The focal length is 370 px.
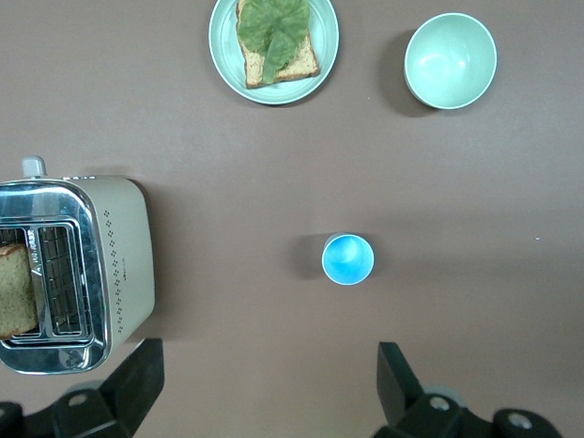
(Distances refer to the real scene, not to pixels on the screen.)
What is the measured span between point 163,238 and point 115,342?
19.4cm

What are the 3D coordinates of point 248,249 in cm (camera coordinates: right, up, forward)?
(-7.5, -5.2, 62.4)

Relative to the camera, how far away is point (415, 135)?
598 millimetres

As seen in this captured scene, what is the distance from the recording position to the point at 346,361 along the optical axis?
0.650m

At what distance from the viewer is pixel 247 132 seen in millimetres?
598

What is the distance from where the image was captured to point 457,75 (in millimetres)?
575

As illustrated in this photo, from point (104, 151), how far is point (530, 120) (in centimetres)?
70.6

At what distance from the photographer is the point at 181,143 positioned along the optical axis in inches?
23.66

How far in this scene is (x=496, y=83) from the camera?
1.924 ft

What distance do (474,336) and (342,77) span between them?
506 mm

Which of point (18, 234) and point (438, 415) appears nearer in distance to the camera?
point (438, 415)

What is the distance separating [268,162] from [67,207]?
297 mm

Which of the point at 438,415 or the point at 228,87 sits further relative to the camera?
the point at 228,87

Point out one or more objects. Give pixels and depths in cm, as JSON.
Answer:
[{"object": "sky-blue cup", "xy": [346, 260], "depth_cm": 60.8}]

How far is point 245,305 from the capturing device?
63.7cm

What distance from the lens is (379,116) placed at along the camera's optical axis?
0.594m

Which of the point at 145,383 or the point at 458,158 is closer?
the point at 145,383

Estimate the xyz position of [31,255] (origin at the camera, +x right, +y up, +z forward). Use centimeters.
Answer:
(-32.1, -4.5, 44.5)
